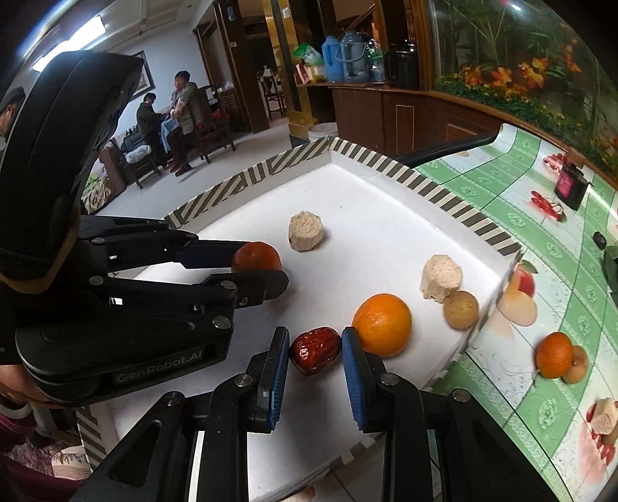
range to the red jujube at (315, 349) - 11.5 cm
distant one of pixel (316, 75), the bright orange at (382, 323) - Pixel (316, 75)
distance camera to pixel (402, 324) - 11.2 cm
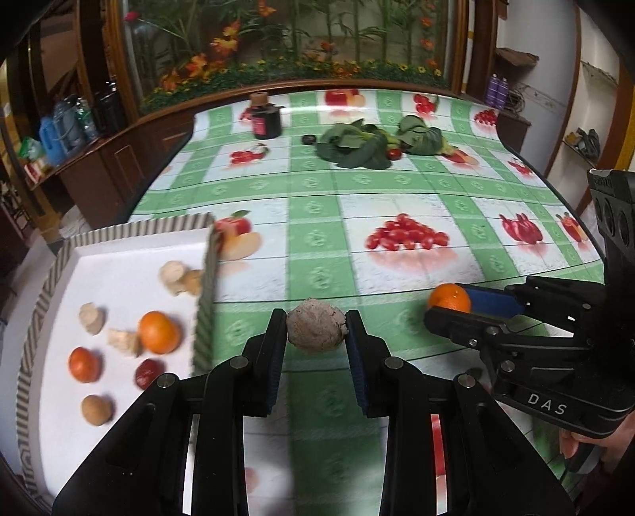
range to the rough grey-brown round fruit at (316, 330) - 11.2 cm
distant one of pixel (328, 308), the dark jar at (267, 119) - The dark jar at (267, 119)
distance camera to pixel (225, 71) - 88.4 cm
